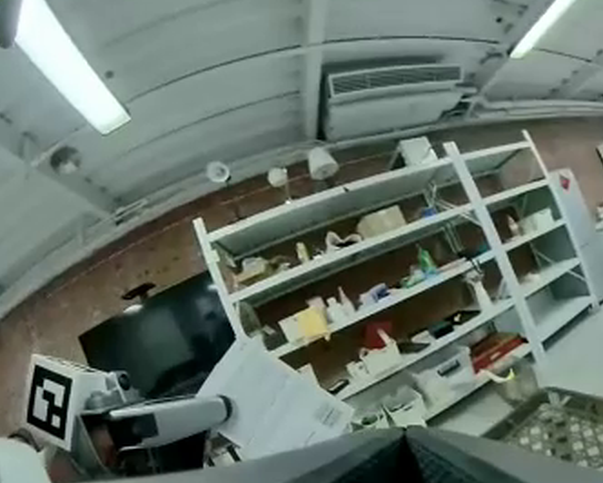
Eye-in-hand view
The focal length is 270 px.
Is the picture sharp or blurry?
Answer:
It is rather soft and blurry, so small items are hard to make out.
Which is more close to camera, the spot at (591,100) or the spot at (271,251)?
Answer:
The spot at (271,251)
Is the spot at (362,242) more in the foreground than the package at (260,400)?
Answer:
No
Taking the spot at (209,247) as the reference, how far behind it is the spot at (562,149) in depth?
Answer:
Around 0.78m
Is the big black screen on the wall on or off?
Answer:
It looks off.
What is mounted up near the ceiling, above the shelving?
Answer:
A long white air conditioning unit is mounted above the shelving.
